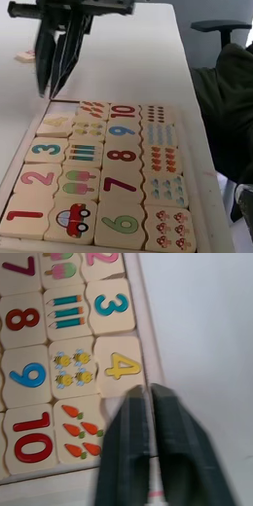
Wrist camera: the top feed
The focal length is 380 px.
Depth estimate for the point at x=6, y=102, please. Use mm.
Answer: 355 millimeters
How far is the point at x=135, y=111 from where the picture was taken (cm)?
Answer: 35.1 centimeters
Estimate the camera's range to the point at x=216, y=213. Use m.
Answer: 0.247 meters
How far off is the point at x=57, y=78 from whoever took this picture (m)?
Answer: 0.348 meters
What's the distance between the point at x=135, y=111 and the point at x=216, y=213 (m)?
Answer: 0.134 meters
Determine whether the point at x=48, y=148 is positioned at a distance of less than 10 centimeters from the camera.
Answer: no
